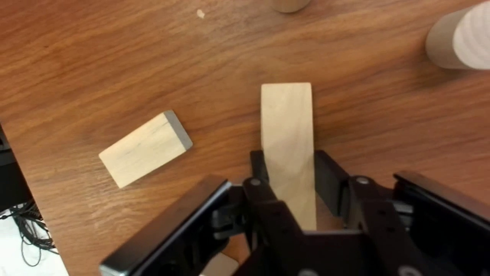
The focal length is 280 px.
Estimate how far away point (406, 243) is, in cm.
8.0
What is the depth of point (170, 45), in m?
0.187
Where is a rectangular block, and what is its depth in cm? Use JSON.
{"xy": [159, 141], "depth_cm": 18.7}
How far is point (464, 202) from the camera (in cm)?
10.9
